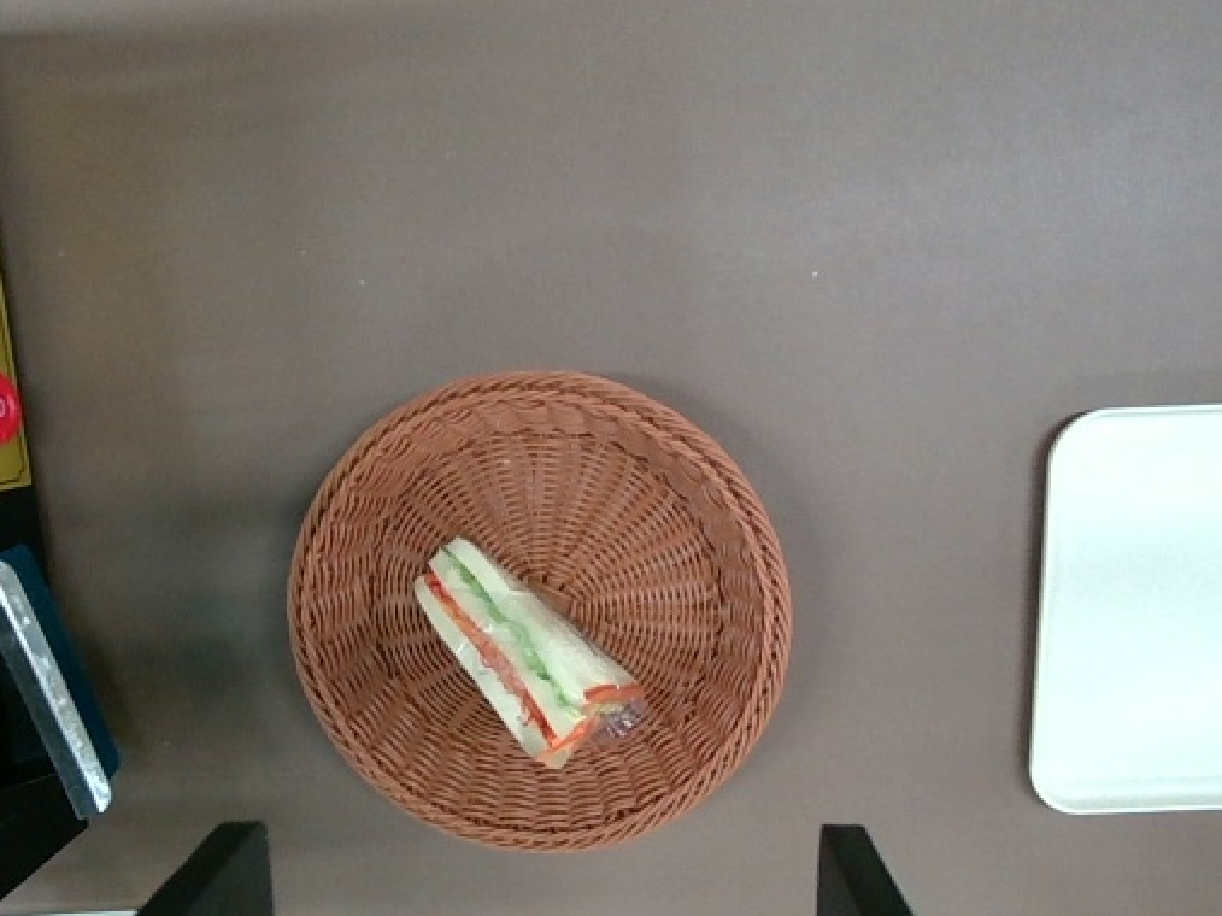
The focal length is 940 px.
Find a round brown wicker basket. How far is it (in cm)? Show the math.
Location: (384, 671)
Endpoints: (288, 612), (791, 612)
Apparent size = 791 - 288 = 503 px
Actual size ≈ 29.3 cm
Distance from the camera = focal length * actual size / apparent size = 940 * 29.3 / 503 = 54.8 cm
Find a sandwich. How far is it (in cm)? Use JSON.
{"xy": [529, 652], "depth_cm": 50.7}
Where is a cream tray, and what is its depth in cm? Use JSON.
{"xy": [1215, 599], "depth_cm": 58.2}
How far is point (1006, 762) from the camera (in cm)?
61.4
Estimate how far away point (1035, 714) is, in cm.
60.3
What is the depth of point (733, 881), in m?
0.640
